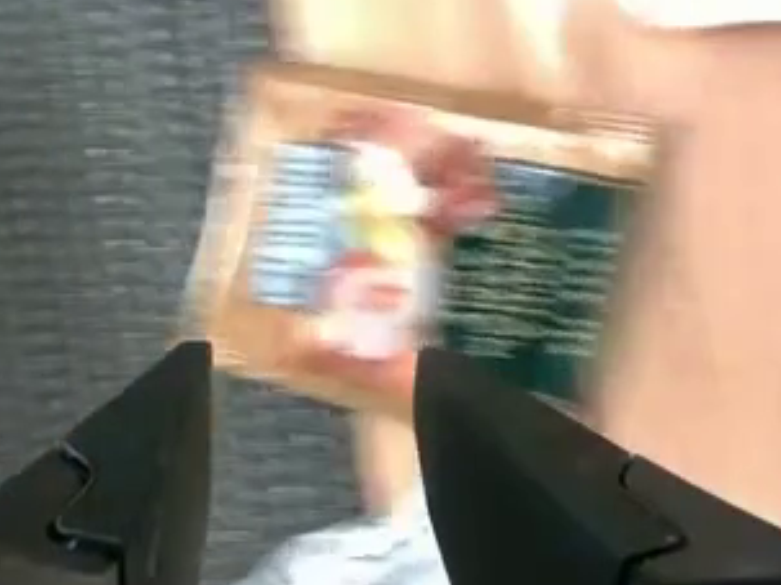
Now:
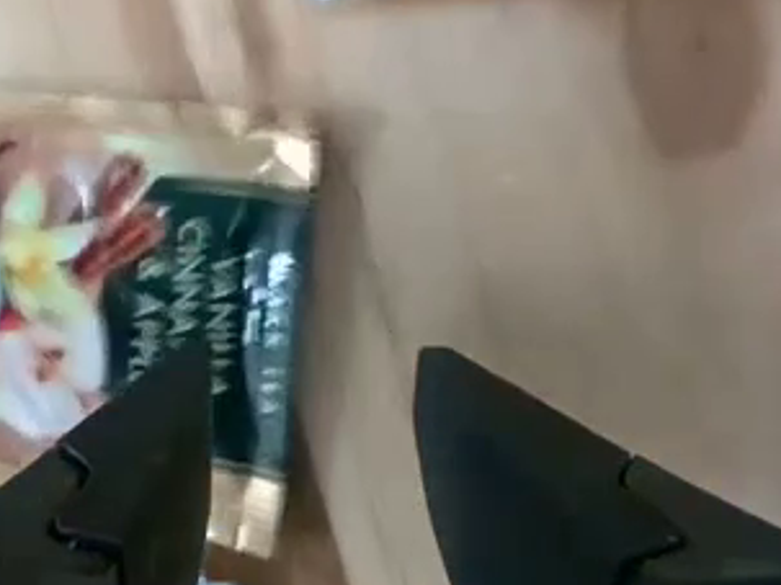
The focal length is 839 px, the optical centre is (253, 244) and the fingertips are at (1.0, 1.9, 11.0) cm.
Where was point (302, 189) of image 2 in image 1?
[627, 178]
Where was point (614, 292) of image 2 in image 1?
out of view
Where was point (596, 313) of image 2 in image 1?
out of view
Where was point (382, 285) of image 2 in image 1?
[686, 262]
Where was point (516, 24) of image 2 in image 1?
out of view
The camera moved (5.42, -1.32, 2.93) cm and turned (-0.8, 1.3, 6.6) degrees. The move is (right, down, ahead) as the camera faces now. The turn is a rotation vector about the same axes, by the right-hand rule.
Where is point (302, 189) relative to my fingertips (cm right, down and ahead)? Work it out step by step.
Match in image 1: (627, 178)
Lens distortion: small
Without the rotation = (627, 178) rotated by (0.8, -1.3, -6.6) degrees = (594, 126)
Parallax in x = 594 - 302 = 292 px
Pixels from centre = 594 - 253 = 341 px
Depth = (focal length × move right - pixels from centre × move ahead) / parallax = (839 × 5.42 - 341 × 2.93) / 292 = (4547.38 - 999.13) / 292 = 3548.25 / 292 = 12.2 cm
Right of the camera = (x - centre x) × depth / focal length = (302 - 253) × 12.2 / 839 = 0.7 cm
Down from the camera = (y - centre y) × depth / focal length = (189 - 244) × 12.2 / 839 = -0.8 cm
From the fingertips = (right, down, depth) - fingertips = (0.7, -0.8, 12.2) - (1.0, 1.9, 11.0) = (-0.3, -2.7, 1.2) cm
Between the fingers? no
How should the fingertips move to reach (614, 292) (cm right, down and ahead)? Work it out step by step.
Match in image 1: out of view, so can't triangulate
Estimated depth ≈ 11.1 cm
Right of the camera = (x - centre x) × depth / focal length = (614 - 253) × 11.1 / 839 = 4.8 cm
Down from the camera = (y - centre y) × depth / focal length = (292 - 244) × 11.1 / 839 = 0.6 cm
From the fingertips = (right, down, depth) - fingertips = (4.8, 0.6, 11.1) - (1.0, 1.9, 11.0) = (3.8, -1.3, 0.1) cm
Between the fingers? maybe
